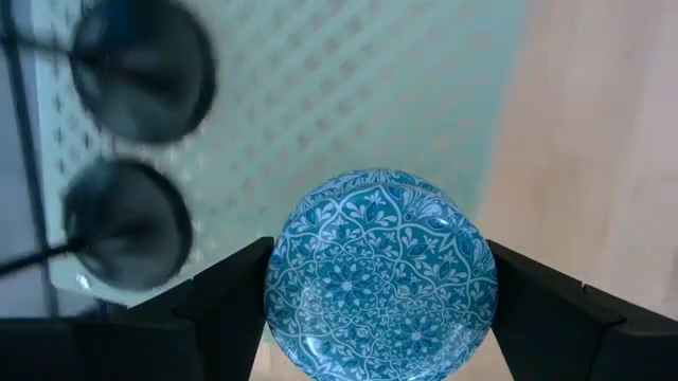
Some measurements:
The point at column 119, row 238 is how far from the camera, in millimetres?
It's roughly 153 millimetres from the lens.
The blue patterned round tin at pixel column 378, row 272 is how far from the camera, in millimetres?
It's roughly 90 millimetres from the lens.
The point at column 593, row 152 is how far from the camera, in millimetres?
It's roughly 247 millimetres from the lens.
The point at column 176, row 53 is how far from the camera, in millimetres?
It's roughly 138 millimetres from the lens.
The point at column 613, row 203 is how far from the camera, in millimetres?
It's roughly 250 millimetres from the lens.
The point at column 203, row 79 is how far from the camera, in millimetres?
It's roughly 146 millimetres from the lens.
